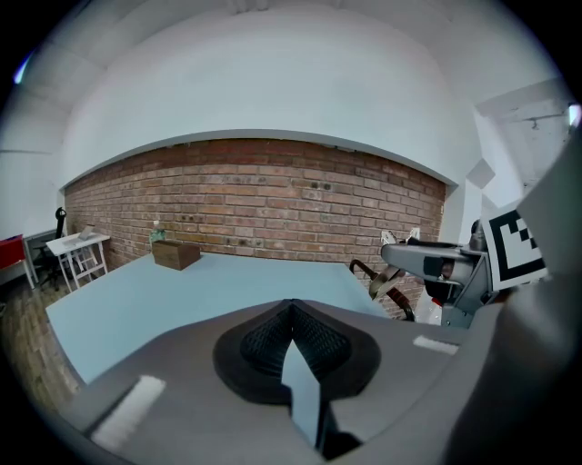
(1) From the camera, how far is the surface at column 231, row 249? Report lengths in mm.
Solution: 752 mm
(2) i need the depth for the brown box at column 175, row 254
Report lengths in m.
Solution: 0.49 m
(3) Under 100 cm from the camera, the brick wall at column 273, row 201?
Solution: Yep
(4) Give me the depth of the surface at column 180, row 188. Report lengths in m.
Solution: 0.67 m
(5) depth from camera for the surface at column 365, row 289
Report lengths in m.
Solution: 0.52 m
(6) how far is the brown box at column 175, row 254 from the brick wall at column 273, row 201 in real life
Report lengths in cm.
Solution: 53 cm
